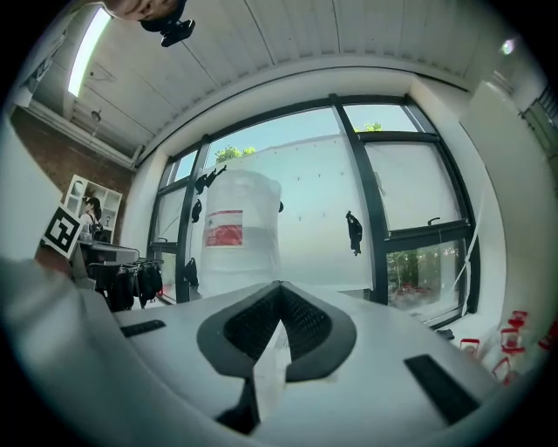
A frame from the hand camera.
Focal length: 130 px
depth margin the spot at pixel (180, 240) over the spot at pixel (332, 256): 0.37 m
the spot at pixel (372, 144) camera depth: 0.86 m
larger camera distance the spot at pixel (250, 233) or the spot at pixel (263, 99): the spot at pixel (263, 99)
